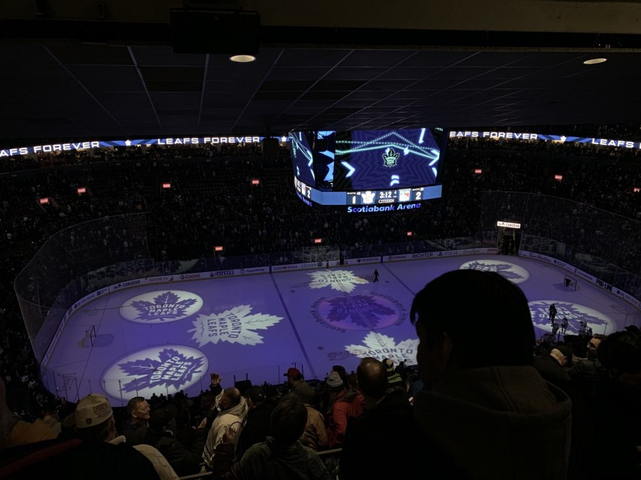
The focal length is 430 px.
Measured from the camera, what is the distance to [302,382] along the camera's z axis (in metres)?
5.47

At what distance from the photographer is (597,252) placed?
71.3 ft

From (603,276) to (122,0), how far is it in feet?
79.1

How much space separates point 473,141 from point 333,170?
3112 cm

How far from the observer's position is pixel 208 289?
2193cm

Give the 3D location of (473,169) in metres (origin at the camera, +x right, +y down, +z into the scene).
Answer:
(14.06, -6.47, 39.22)

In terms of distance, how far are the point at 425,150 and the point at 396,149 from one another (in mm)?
1508

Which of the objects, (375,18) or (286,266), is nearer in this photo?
(375,18)

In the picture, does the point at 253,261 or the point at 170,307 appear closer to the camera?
the point at 170,307

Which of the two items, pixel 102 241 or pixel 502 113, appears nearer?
pixel 502 113

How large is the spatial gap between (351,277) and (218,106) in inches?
683

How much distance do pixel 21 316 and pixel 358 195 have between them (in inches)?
502

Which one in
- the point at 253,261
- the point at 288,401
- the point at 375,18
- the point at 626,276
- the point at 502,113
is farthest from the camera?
the point at 253,261

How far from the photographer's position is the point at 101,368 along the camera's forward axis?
14600 mm

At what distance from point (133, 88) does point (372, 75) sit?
9.82ft

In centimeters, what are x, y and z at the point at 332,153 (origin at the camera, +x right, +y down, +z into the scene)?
(45, -335, 1650)

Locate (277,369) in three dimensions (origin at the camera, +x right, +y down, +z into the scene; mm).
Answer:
(-1412, 4298, 14109)

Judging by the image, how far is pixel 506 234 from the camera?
27360 millimetres

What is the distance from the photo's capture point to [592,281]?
2197 cm

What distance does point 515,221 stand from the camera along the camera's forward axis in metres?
26.5

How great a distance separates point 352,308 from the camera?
19.5 metres

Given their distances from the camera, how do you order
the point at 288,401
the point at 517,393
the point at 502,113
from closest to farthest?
the point at 517,393
the point at 288,401
the point at 502,113

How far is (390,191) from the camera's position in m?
17.8
